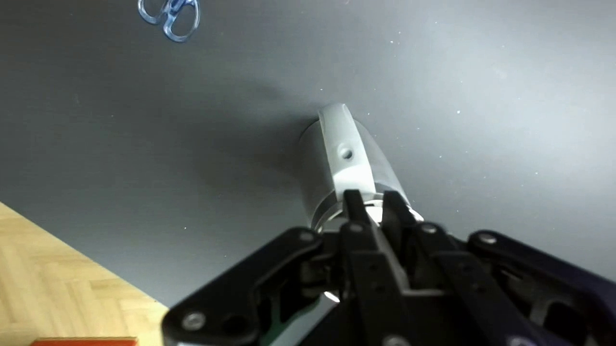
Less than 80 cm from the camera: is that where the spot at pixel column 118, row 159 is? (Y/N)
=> Y
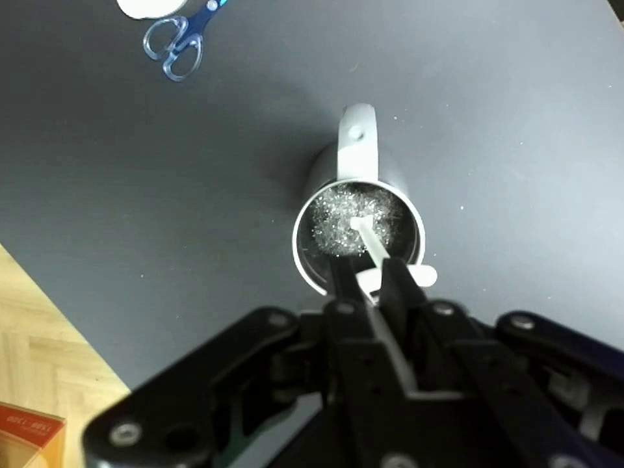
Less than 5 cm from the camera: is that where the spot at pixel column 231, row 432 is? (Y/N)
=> N
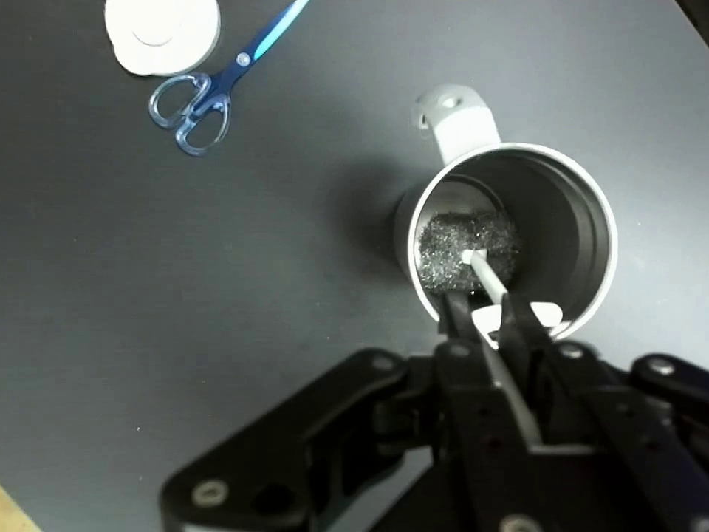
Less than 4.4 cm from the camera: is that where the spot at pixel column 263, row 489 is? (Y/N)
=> N
